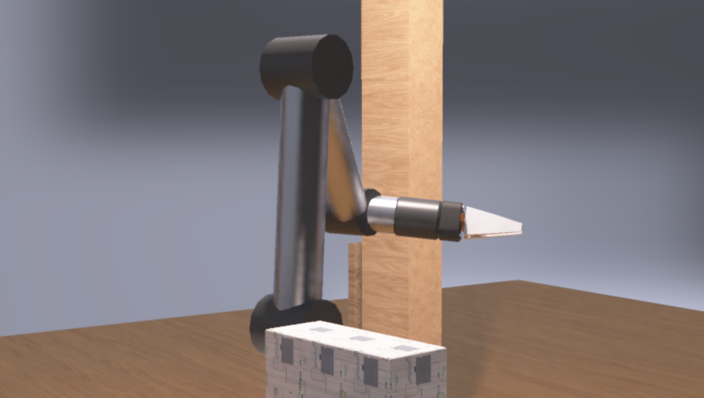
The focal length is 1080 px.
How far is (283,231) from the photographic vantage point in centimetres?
119.1

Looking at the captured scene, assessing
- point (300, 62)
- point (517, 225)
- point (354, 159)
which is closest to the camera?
point (300, 62)

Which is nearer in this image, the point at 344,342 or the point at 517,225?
the point at 344,342

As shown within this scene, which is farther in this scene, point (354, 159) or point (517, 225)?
point (517, 225)

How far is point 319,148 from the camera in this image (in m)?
1.190

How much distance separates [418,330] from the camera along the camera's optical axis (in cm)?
261.5

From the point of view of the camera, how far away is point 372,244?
2708 millimetres

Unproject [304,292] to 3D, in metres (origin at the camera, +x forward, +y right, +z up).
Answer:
(1.187, -0.053, -0.103)

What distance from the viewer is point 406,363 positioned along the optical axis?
81.6 cm

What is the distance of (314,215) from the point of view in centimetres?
118.9

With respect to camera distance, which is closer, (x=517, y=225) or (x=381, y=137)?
(x=517, y=225)

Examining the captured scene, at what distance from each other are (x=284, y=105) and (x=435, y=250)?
1481mm

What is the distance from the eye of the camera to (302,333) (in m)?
0.902

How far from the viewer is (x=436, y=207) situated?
1.589m

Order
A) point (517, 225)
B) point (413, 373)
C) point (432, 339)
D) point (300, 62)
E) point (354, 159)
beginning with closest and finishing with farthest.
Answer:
point (413, 373), point (300, 62), point (354, 159), point (517, 225), point (432, 339)

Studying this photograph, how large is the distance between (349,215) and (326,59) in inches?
17.04

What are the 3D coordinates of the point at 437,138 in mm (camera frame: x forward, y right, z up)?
(2613, 206, 148)

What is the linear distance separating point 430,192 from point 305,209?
144.7 centimetres

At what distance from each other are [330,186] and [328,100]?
0.282 meters

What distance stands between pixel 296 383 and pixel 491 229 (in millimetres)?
740

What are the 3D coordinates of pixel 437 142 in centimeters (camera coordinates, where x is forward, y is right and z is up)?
(261.4, 20.6, 13.8)

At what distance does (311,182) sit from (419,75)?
4.688ft

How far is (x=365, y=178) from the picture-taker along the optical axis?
2721mm
